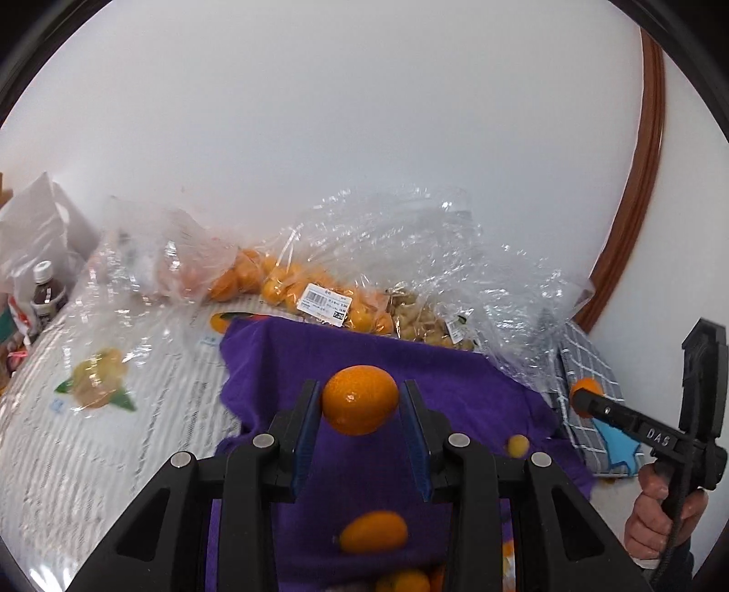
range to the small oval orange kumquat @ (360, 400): 0.11 m
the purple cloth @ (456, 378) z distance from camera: 0.31 m
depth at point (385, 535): 0.13 m
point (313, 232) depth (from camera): 0.34 m
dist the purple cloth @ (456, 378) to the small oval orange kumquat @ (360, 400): 0.23 m
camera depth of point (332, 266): 0.35 m
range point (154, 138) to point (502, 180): 0.56 m
